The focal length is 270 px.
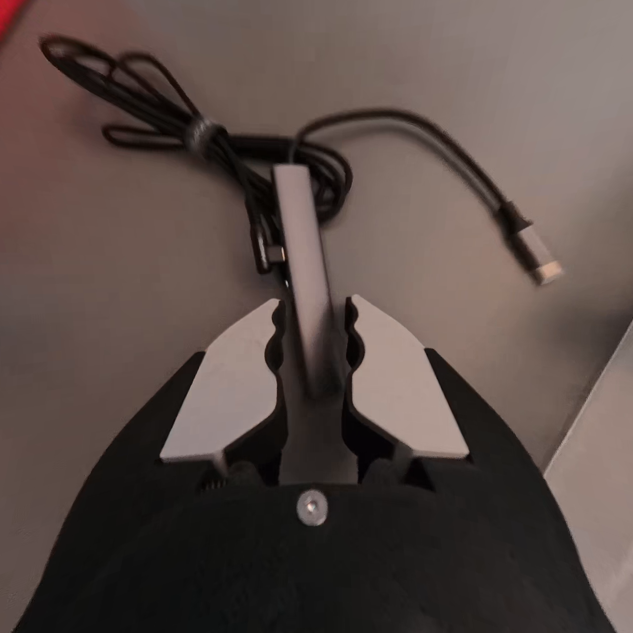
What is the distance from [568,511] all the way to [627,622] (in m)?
0.05

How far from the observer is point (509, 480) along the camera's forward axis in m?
0.06

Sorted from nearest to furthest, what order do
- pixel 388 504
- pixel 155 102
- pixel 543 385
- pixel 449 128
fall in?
pixel 388 504 → pixel 543 385 → pixel 449 128 → pixel 155 102

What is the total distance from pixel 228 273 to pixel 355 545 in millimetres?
149

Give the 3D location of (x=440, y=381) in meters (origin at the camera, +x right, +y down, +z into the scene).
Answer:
(0.037, 0.020, 0.082)

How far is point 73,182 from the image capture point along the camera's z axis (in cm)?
19.1

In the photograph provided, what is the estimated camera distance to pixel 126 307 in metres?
0.17

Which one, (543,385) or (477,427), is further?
(543,385)

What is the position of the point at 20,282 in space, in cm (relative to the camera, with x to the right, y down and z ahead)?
(-20.3, -2.3, 18.8)

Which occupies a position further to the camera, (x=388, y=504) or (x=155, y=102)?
(x=155, y=102)

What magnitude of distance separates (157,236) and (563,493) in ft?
0.85

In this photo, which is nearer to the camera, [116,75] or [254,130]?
[254,130]

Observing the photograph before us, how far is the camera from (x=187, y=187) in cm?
17.7

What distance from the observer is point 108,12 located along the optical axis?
0.20 meters

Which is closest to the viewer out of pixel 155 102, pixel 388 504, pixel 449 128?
pixel 388 504

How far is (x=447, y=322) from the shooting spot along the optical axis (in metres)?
0.14

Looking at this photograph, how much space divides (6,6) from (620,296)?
449 mm

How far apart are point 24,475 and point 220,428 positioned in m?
0.20

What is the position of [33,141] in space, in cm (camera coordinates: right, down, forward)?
(-20.7, -12.8, 20.0)

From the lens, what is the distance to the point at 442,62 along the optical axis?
0.529 feet

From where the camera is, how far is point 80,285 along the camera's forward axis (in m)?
0.18

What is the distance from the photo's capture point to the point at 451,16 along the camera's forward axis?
0.16 meters

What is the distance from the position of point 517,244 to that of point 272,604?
169mm
